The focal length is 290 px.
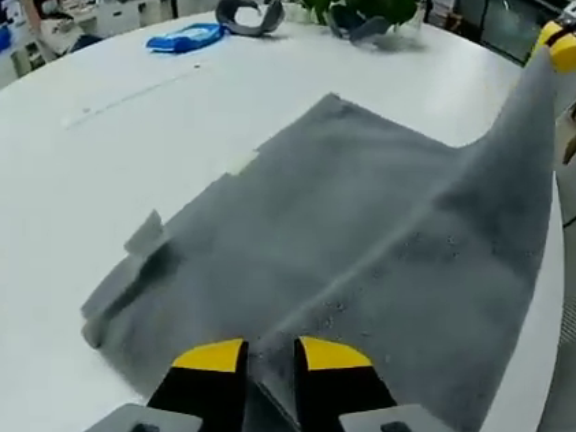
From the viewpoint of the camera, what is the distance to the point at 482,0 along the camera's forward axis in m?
4.19

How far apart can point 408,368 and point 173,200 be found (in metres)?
0.20

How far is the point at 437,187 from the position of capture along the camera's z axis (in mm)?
237

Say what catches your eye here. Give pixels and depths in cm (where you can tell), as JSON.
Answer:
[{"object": "grey towel", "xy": [363, 216], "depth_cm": 21.9}, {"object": "white tabletop", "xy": [19, 190]}]

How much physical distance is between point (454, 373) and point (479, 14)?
312.43 inches

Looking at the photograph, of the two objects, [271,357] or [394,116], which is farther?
[394,116]

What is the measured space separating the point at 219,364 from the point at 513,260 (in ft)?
0.74

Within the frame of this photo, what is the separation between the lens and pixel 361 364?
0.09 m

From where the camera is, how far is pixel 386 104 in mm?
369

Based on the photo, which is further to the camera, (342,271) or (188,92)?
(188,92)

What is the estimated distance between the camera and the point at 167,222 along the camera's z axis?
202 millimetres

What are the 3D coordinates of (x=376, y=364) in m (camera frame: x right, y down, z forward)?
(0.050, 0.082, 0.141)

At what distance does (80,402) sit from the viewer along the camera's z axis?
107 millimetres

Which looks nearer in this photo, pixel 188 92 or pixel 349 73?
pixel 188 92

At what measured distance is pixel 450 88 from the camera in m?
0.47

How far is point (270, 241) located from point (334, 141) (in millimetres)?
144

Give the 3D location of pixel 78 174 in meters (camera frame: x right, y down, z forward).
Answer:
(-0.211, -0.041, 0.235)

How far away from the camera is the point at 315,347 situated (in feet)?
0.32
